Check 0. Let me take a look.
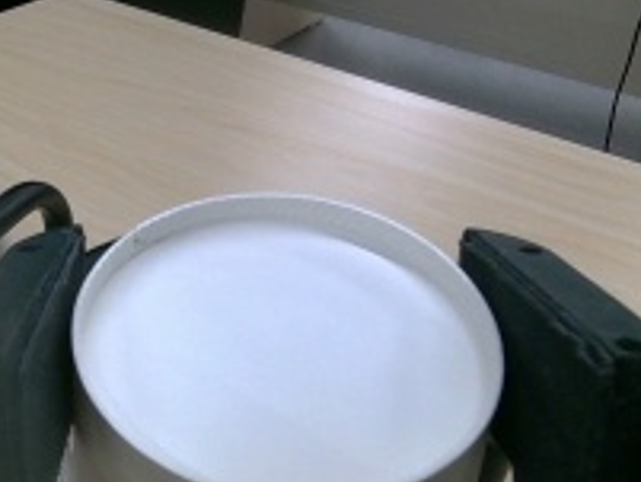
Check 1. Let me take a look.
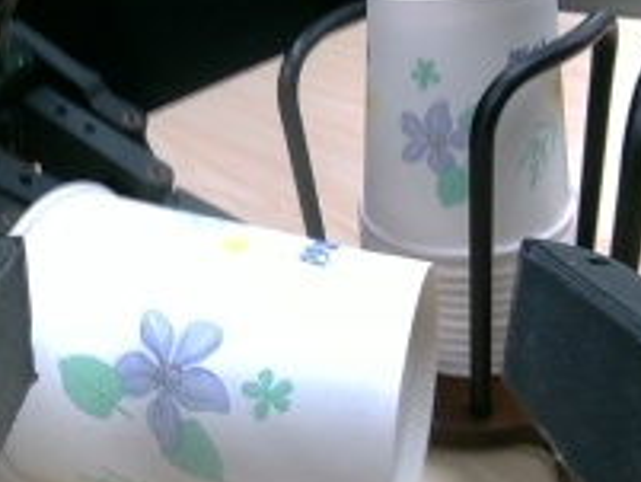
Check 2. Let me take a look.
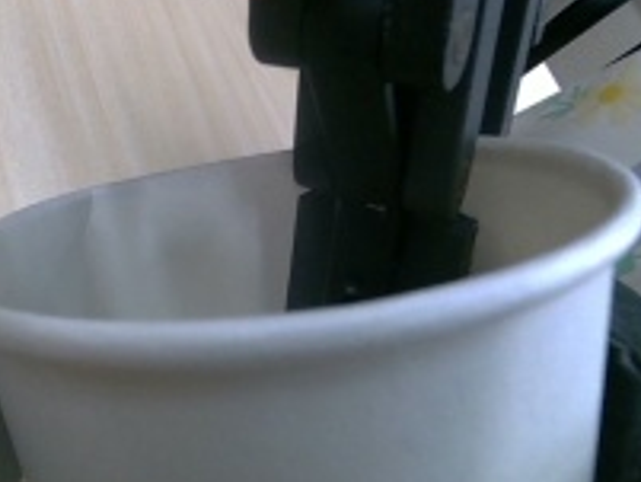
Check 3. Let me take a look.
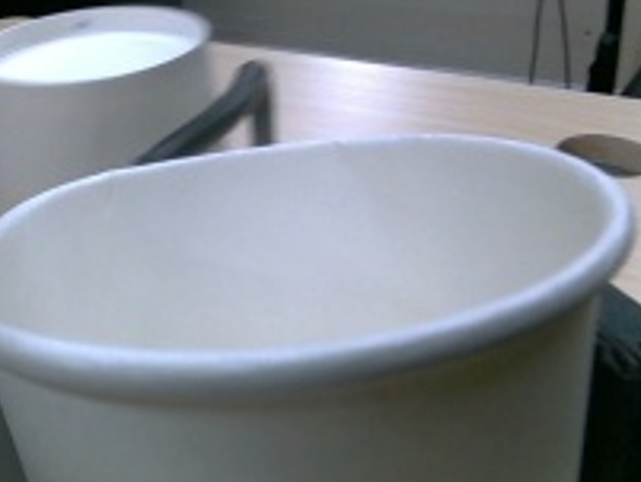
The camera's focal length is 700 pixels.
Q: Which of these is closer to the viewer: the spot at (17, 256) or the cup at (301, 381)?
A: the cup at (301, 381)
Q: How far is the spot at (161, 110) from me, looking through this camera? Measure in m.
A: 0.138 m
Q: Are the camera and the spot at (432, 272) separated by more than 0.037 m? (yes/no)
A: yes
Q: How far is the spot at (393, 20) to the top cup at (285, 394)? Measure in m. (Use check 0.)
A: 1.557 m
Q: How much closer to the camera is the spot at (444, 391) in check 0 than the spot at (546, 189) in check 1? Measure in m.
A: 0.146 m
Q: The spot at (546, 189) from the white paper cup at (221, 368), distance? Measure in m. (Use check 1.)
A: 0.142 m
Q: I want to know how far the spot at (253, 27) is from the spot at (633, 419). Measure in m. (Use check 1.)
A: 1.058 m
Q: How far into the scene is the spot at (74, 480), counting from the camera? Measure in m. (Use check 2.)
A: 0.058 m
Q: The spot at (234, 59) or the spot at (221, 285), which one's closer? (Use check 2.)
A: the spot at (221, 285)
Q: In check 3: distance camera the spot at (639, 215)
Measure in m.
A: 0.348 m
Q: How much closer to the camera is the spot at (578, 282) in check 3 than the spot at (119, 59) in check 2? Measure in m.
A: 0.169 m
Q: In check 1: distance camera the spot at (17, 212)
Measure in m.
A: 0.155 m
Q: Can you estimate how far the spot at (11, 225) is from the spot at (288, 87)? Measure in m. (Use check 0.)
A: 0.351 m
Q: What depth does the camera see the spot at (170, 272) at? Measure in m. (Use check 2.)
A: 0.092 m
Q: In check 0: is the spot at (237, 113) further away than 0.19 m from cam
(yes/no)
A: yes
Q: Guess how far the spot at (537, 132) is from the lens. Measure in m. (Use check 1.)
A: 0.216 m
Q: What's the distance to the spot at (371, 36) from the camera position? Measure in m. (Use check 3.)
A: 1.587 m
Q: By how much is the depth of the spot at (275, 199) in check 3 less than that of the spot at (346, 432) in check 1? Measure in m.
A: 0.025 m
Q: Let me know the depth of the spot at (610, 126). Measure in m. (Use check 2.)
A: 0.177 m
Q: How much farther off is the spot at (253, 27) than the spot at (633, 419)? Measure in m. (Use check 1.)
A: 0.989 m
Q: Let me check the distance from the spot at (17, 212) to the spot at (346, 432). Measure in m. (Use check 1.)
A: 0.092 m
